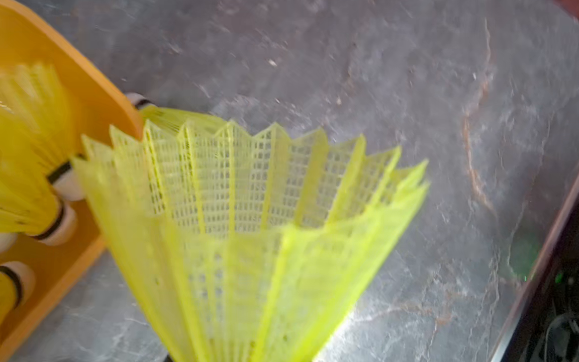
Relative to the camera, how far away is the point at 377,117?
0.31 meters

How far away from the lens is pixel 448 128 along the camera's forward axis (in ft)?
1.08

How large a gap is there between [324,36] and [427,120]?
4.53 inches

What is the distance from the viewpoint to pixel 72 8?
0.24 meters

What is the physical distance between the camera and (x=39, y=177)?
18.5 centimetres

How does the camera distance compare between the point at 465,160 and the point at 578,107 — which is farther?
the point at 578,107

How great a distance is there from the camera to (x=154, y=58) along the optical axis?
10.10 inches

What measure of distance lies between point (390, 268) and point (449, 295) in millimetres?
53

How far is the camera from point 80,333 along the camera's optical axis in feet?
0.68

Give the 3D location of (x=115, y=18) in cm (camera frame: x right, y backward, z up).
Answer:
(-14.1, -25.2, 12.4)

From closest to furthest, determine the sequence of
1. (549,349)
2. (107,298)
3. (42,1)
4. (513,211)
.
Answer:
(107,298), (42,1), (549,349), (513,211)

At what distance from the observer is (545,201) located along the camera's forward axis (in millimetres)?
347

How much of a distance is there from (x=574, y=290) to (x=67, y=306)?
37.3 cm

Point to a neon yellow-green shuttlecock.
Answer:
(242,247)

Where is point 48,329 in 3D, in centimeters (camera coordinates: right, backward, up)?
(-15.7, -20.0, -9.0)

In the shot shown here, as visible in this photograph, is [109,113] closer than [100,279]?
Yes

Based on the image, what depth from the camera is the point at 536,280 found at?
1.072 feet

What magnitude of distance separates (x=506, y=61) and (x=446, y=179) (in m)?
0.14
